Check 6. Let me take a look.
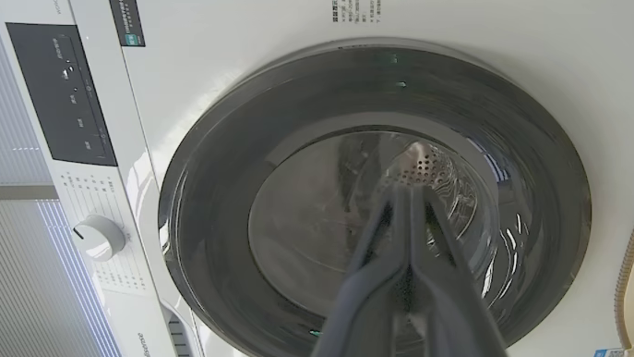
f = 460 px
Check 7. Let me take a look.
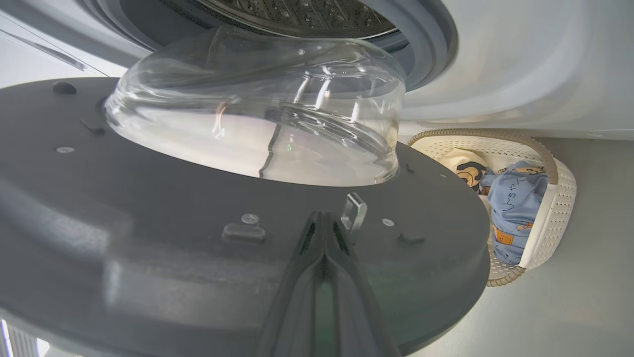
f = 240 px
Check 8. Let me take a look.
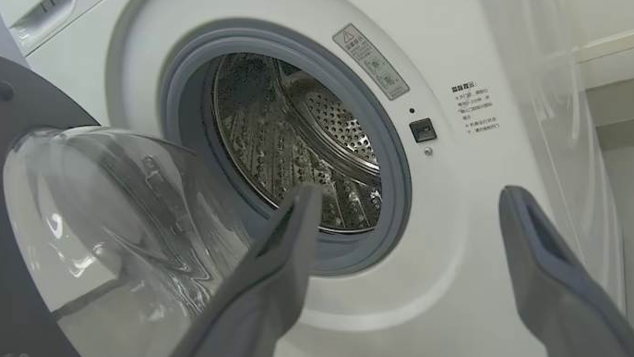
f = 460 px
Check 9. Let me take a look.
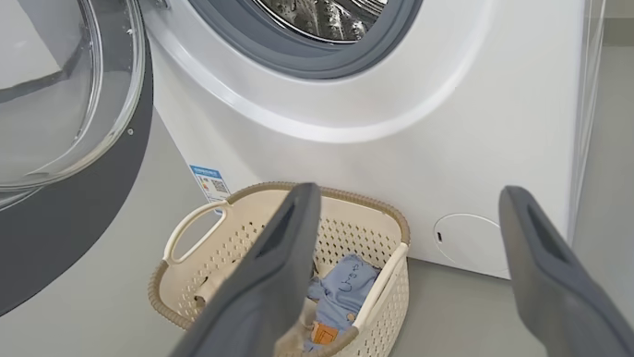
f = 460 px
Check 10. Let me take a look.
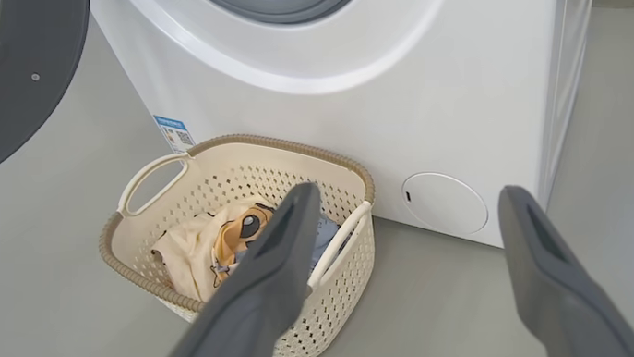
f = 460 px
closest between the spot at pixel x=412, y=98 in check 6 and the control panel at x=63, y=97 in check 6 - The spot at pixel x=412, y=98 in check 6
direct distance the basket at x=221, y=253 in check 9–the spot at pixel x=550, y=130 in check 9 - 45.3 cm
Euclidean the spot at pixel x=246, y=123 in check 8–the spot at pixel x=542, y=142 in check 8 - 43.1 cm
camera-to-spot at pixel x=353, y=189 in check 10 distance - 55.7 cm
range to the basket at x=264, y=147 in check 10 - 62.5 cm
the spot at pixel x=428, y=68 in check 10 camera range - 40.5 cm
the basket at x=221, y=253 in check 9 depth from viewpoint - 66.0 cm
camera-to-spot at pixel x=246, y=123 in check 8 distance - 68.8 cm
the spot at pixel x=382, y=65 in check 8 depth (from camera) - 40.2 cm
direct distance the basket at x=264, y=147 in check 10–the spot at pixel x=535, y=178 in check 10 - 34.8 cm
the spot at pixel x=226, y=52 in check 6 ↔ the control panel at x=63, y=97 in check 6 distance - 17.5 cm
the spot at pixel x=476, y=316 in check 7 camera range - 49.8 cm
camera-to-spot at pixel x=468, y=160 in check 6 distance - 47.1 cm
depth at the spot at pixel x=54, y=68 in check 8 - 61.5 cm
